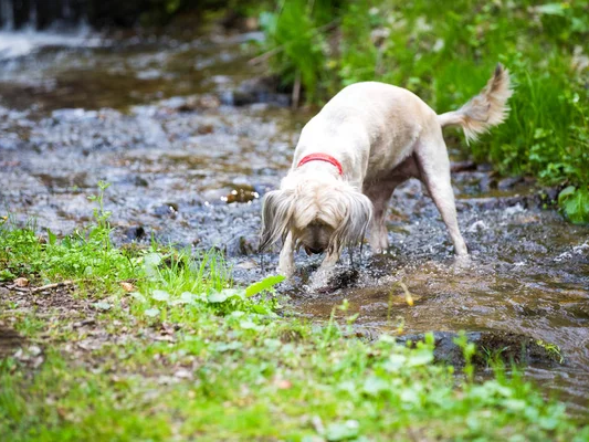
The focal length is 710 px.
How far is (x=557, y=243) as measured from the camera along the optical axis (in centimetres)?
595

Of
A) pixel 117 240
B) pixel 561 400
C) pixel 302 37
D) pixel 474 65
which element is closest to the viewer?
pixel 561 400

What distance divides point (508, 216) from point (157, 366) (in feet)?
14.1

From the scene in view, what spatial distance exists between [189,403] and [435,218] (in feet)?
14.3

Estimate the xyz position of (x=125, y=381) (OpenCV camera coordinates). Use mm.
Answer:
(-751, 715, 3177)

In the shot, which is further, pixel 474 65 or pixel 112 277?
pixel 474 65

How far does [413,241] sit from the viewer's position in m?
6.36

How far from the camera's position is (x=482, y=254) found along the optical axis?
5885 millimetres

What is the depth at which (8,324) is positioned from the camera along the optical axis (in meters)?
3.69

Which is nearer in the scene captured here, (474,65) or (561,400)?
(561,400)

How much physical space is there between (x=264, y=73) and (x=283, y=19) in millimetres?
1142

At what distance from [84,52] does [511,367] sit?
14.2 m

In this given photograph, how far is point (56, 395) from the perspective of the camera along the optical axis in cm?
306

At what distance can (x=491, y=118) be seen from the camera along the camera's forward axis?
6.49 m

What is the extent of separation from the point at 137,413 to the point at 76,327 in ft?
3.36

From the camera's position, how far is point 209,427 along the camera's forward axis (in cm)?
278

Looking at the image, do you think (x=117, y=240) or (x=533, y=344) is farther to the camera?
(x=117, y=240)

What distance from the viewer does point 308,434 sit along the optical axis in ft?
8.94

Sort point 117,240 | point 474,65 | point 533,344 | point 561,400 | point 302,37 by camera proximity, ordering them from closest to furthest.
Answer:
point 561,400 < point 533,344 < point 117,240 < point 474,65 < point 302,37

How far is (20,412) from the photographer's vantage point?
9.53ft

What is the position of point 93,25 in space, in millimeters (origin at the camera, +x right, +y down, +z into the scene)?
(-5489, -5325, 19532)

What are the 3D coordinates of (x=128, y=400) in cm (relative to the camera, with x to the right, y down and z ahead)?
(-70, 76, 303)

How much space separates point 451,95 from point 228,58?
23.1 feet
